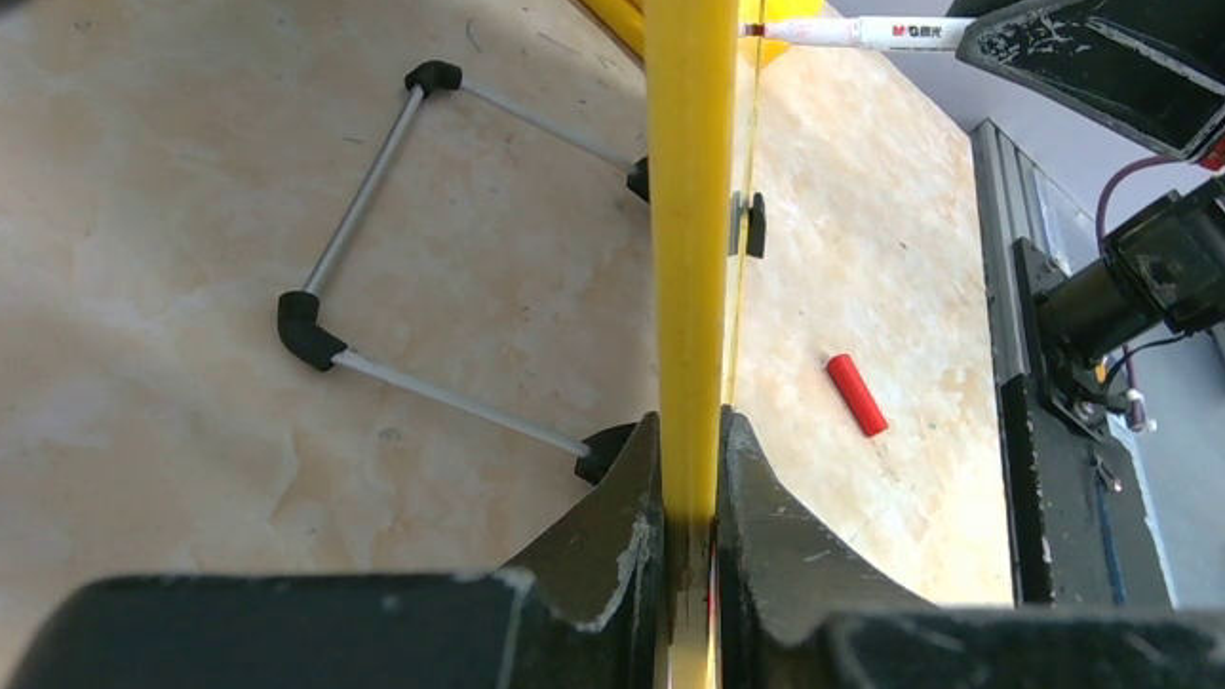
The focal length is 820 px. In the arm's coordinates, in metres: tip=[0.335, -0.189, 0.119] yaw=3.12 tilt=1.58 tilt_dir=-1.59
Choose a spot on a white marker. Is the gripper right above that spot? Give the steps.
White marker: pixel (887, 33)
Where the gripper would land: (461, 629)
Offset right in the image ≈ 0.052 m
Offset up in the image ≈ 0.145 m
Image right, in the arm's axes = (cos(yaw), sin(yaw)) = (cos(3.12), sin(3.12)) = (-1.000, 0.022)
Image up, in the arm's axes = (-sin(yaw), cos(yaw)) = (-0.022, -1.000)
Move = offset right × image right + offset up × image up = 0.052 × (-1.000, 0.022) + 0.145 × (-0.022, -1.000) = (-0.055, -0.144) m
Target = tip + move = (0.335, -0.189) + (-0.055, -0.144) = (0.280, -0.333) m
Distance to move = √((-0.055)² + (-0.144)²) = 0.154 m
Lined up (within 0.02 m)? 0.154 ≥ 0.02, so no
